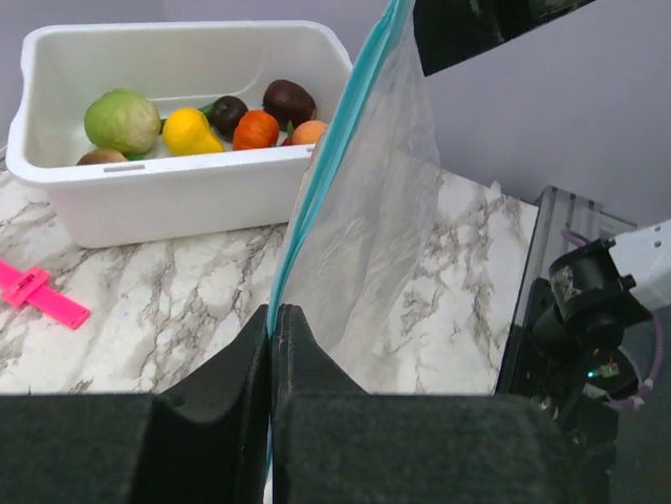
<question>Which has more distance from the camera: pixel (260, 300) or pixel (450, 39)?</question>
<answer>pixel (260, 300)</answer>
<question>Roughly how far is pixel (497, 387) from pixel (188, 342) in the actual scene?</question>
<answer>34.5 centimetres</answer>
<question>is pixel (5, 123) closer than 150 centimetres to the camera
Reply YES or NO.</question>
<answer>YES</answer>
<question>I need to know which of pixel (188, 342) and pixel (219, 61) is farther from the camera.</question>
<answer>pixel (219, 61)</answer>
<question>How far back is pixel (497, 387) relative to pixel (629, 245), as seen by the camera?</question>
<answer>6.9 centimetres</answer>
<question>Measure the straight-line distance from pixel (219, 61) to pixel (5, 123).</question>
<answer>32.9 centimetres</answer>
